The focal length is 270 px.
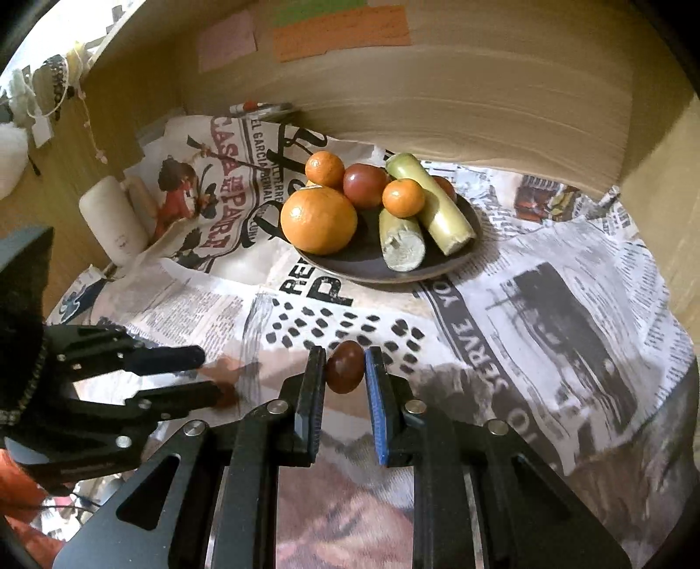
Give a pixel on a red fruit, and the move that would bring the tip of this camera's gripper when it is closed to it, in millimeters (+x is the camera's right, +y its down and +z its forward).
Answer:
(364, 185), offset (18, -128, 95)

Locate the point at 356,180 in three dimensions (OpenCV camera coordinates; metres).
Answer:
(0.012, -0.096, 0.225)

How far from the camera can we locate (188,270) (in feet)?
0.92

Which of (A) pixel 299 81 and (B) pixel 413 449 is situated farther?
(A) pixel 299 81

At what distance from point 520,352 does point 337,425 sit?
0.445ft

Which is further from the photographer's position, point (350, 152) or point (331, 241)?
point (350, 152)

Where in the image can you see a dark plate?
(470, 218)

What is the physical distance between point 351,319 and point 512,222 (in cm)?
22.9

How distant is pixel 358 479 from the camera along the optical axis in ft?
0.39

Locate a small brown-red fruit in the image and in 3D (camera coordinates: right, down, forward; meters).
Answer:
[345, 367], at (0.001, 0.034, 0.115)

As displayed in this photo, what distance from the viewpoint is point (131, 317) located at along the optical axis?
226 mm

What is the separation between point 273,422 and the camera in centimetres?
7.2

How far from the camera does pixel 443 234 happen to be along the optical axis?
204 mm

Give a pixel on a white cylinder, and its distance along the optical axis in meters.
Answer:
(114, 221), 0.304 meters

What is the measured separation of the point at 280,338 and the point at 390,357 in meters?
0.08

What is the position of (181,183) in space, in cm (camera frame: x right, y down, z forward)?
(-25.2, -16.7, 34.7)

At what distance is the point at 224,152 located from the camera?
12.52 inches

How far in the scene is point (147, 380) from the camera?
0.18 metres

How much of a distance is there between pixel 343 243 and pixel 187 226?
0.906ft

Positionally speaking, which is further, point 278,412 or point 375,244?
point 375,244

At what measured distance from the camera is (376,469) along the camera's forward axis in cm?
12.2
